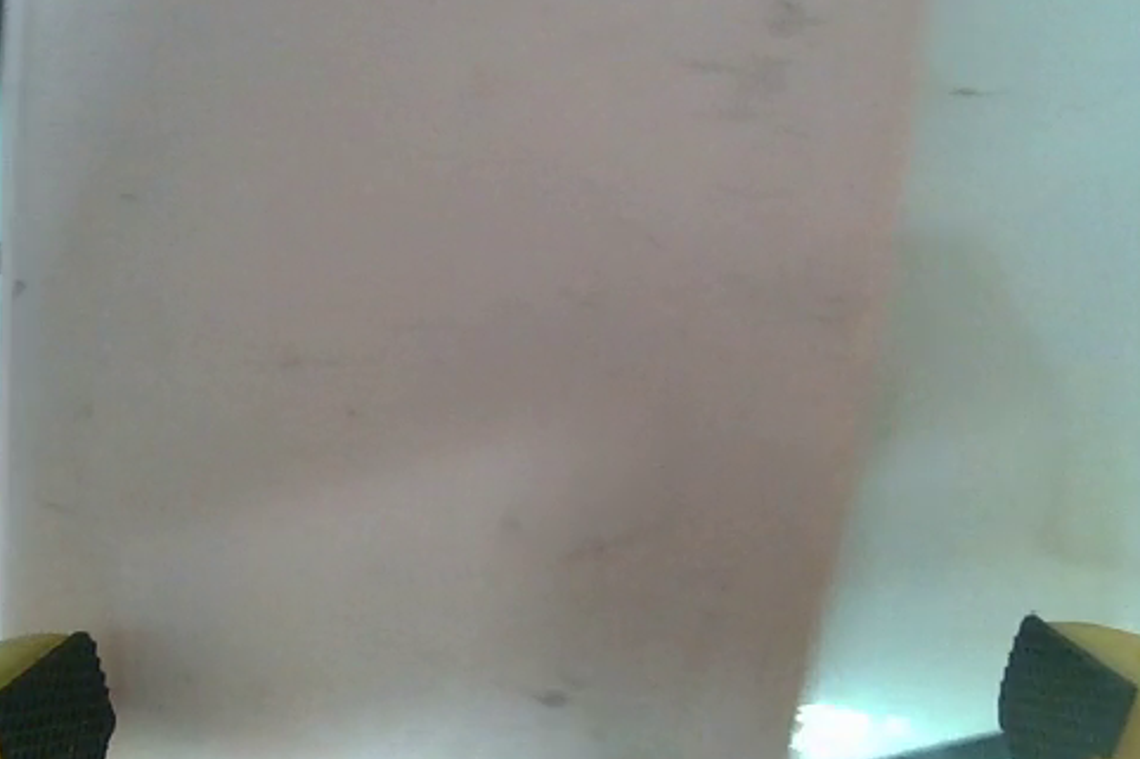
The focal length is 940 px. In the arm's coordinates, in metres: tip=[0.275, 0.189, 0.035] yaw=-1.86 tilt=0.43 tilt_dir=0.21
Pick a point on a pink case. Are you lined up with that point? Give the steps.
Pink case: pixel (464, 230)
Going straight down, the gripper lands at: (552, 681)
Gap right in the image: about -0.007 m
Gap up in the image: about 0.045 m
Image right, in the arm's axes = (cos(yaw), sin(yaw)) = (cos(-1.86), sin(-1.86)) = (-0.285, -0.958)
Image up, in the arm's axes = (-sin(yaw), cos(yaw)) = (0.958, -0.285)
Move = gap right * image right + gap up * image up = -0.007 * (-0.285, -0.958) + 0.045 * (0.958, -0.285) = (0.045, -0.006) m
New position = tip + move = (0.275, 0.189) + (0.045, -0.006) = (0.320, 0.183) m
Length of the move = sqrt(0.045^2 + (-0.006)^2) = 0.045 m
Lined up (within 0.02 m)? 0.045 >= 0.02, so no
